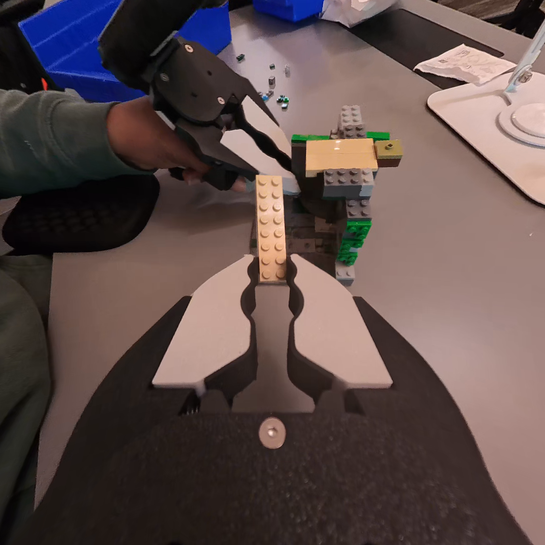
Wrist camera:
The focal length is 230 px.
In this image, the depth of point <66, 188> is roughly 0.27 m.
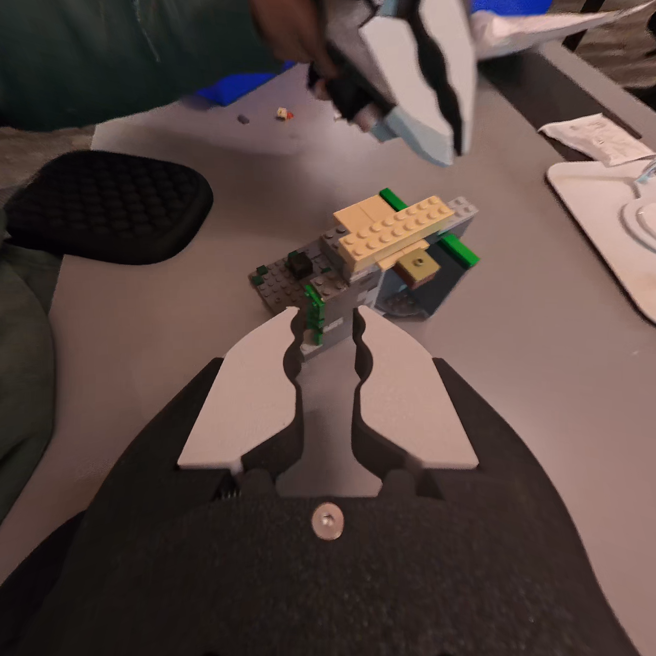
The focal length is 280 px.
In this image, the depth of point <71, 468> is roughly 0.17 m.
